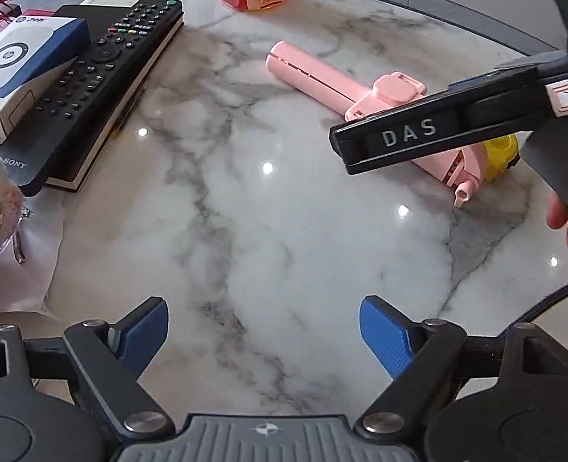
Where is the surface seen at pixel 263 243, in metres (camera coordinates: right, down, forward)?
(-0.012, 0.007, 0.228)

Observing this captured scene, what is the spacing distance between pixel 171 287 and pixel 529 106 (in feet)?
0.613

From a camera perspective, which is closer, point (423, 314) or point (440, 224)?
point (423, 314)

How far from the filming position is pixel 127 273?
209mm

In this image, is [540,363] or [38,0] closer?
[540,363]

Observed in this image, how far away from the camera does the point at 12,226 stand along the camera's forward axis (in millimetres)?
177

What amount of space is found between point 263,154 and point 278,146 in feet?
0.042

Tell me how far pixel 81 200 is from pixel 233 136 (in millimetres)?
108

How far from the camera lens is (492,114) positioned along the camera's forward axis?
0.434ft

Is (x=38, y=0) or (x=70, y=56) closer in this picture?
(x=70, y=56)

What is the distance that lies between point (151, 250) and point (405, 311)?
0.144 m

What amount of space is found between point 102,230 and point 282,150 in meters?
0.126

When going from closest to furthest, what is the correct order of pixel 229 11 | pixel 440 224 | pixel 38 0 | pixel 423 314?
pixel 423 314, pixel 440 224, pixel 229 11, pixel 38 0

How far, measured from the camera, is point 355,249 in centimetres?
23.2

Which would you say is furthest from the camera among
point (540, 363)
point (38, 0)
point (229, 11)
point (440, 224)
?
point (38, 0)

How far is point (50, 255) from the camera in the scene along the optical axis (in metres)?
0.207

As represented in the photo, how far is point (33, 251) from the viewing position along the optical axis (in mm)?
206

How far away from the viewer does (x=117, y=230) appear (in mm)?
221

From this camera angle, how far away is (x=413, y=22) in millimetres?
386

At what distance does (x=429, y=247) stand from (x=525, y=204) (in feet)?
0.334

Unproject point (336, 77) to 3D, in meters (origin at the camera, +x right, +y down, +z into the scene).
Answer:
(0.038, -0.108, 0.272)

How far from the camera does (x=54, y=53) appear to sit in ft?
0.777

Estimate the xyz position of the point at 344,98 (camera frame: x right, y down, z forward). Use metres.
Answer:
(0.042, -0.091, 0.270)
